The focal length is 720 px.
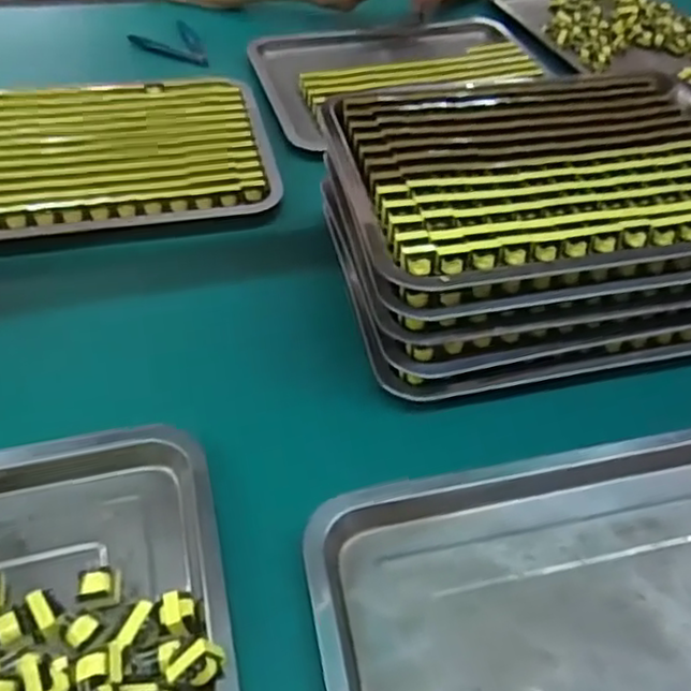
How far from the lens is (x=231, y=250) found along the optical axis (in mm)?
769

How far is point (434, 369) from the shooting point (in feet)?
1.813

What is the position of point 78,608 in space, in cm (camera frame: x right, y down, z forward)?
(-15.1, 14.9, 43.4)

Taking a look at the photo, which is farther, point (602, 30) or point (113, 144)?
point (602, 30)

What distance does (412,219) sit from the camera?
1.761 feet

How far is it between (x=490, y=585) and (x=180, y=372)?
43.9 centimetres

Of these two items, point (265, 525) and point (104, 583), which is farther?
point (265, 525)

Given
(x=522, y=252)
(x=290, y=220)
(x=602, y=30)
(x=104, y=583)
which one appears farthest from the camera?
(x=602, y=30)

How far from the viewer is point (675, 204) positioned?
21.94 inches

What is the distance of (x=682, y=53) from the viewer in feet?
3.512

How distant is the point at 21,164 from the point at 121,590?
0.507 m

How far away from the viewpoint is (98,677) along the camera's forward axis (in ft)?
1.265

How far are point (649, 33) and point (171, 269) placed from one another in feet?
2.770

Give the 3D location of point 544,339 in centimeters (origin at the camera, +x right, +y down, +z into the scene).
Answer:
(16.3, -0.5, 58.0)

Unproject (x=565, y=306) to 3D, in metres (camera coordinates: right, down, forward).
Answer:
(0.179, -0.032, 0.569)

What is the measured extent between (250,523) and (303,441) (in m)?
0.102

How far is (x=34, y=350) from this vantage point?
2.390 ft

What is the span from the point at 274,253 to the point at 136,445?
0.319 metres

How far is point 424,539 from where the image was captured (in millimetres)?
491

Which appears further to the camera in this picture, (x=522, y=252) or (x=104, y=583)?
(x=522, y=252)

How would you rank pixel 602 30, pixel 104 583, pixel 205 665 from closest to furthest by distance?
pixel 205 665 < pixel 104 583 < pixel 602 30

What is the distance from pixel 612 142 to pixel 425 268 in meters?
0.252

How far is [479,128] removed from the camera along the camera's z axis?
63.6 cm
